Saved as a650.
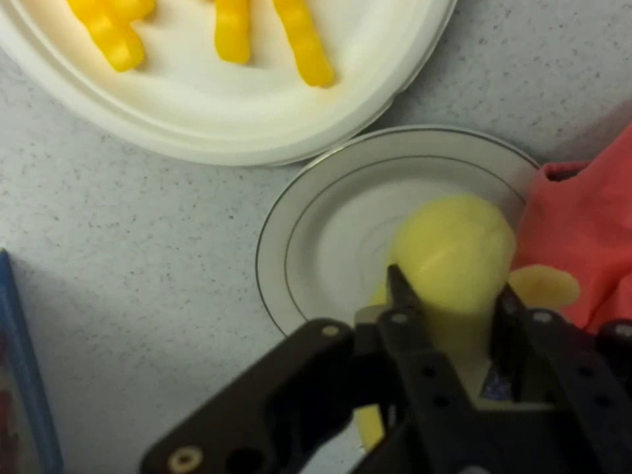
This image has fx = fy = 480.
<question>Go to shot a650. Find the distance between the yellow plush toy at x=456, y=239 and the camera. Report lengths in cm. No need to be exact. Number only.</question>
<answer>14</answer>
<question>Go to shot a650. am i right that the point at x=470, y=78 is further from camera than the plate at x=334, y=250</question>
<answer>No</answer>
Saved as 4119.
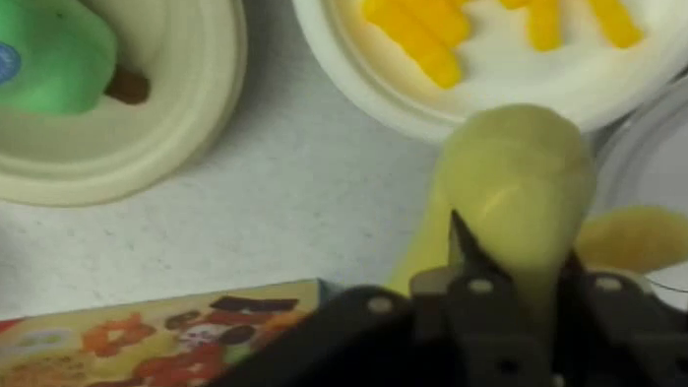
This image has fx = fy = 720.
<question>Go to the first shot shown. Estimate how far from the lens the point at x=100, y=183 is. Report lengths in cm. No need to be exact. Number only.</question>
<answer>24</answer>
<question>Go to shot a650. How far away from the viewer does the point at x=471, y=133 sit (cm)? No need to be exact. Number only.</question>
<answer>19</answer>
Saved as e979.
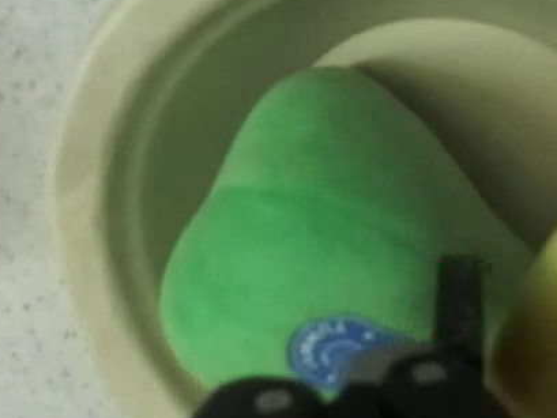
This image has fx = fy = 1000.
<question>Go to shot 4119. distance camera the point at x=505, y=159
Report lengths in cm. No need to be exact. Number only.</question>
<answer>15</answer>
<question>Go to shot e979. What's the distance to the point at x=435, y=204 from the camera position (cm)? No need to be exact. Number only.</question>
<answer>18</answer>
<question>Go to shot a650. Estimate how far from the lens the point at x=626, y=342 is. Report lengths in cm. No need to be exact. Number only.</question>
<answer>11</answer>
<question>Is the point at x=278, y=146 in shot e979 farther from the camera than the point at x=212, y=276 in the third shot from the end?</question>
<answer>No</answer>
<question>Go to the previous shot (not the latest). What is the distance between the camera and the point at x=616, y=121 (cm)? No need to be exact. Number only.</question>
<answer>33</answer>
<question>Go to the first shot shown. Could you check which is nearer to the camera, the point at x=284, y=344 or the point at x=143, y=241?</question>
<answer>point at x=284, y=344</answer>
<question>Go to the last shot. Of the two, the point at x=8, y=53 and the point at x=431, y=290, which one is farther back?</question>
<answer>point at x=8, y=53</answer>
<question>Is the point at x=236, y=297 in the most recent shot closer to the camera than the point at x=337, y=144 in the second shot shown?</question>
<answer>Yes</answer>
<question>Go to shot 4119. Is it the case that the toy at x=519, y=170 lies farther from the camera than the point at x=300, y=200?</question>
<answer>No</answer>
